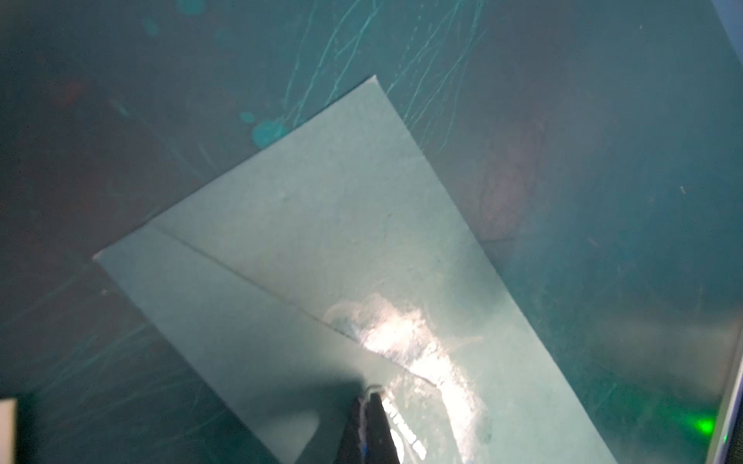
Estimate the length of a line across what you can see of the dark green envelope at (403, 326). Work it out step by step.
Real size ≈ 11.2 cm
Endpoints: (247, 426), (493, 270)
Apparent size = √((493 − 247)² + (426 − 270)²) = 291 px
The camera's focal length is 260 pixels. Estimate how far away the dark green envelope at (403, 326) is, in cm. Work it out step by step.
Depth = focal length × real size ÷ apparent size = 260 × 11.2 ÷ 291 = 10.0 cm
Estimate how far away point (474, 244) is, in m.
0.117
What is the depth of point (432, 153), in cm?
11.1
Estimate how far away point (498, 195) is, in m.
0.122
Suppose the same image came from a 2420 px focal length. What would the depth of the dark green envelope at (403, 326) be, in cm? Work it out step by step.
Depth = focal length × real size ÷ apparent size = 2420 × 11.2 ÷ 291 = 93.1 cm
